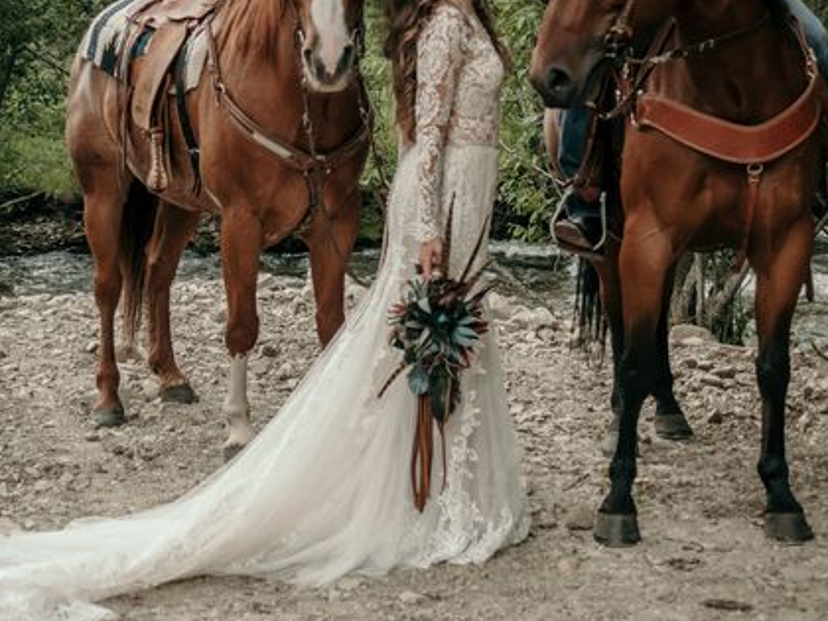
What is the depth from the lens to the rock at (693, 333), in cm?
975.0
